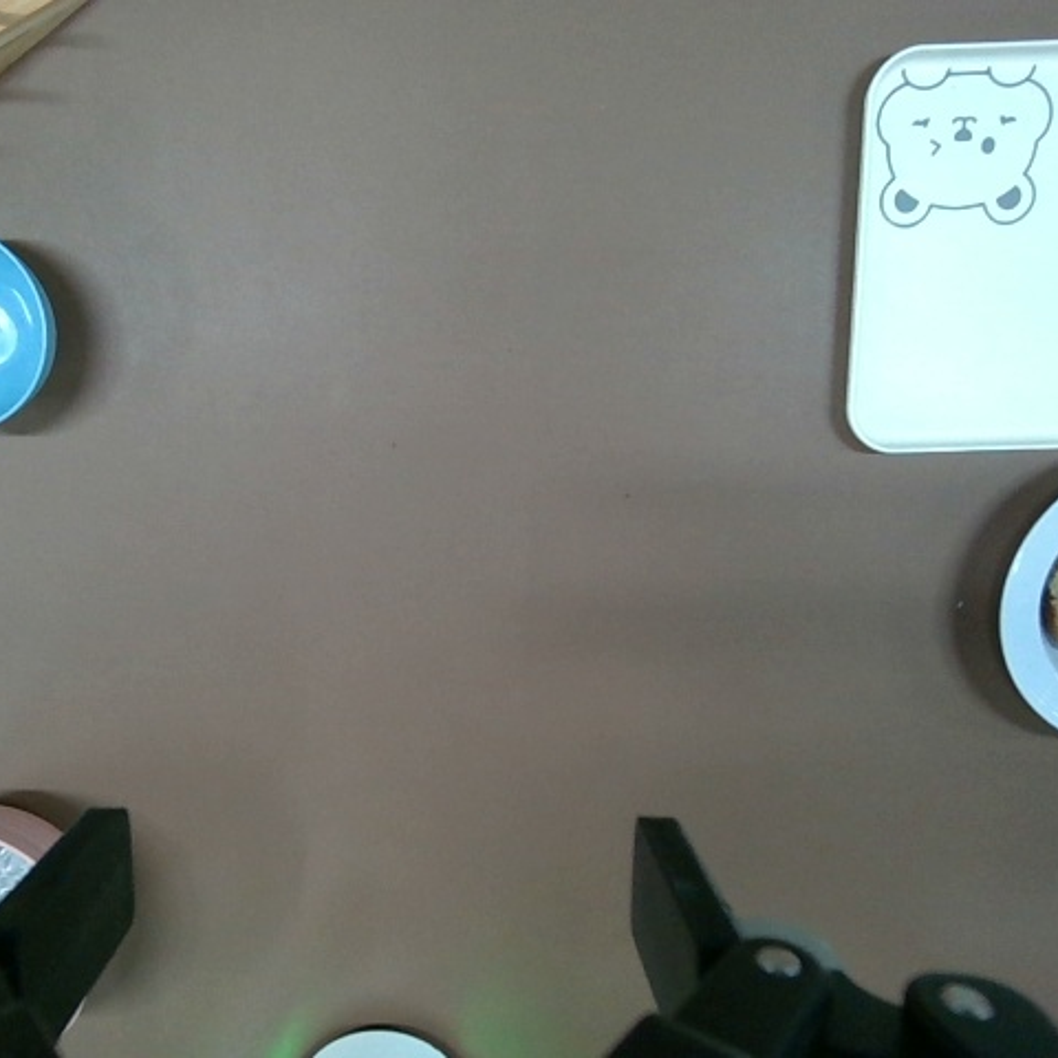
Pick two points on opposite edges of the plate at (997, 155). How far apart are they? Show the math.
Physical size ≈ 26.7 cm
Edge pixels: (991, 45), (991, 448)
Apparent size = 448 - 45 = 403 px
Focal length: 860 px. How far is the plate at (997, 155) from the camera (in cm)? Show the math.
Depth = focal length * physical size / apparent size = 860 * 26.7 / 403 = 57.0 cm
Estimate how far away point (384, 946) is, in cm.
69.2
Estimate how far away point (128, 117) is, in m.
0.58
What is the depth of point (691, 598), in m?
0.64
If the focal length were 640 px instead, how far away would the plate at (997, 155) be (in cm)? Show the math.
Depth = focal length * physical size / apparent size = 640 * 26.7 / 403 = 42.4 cm
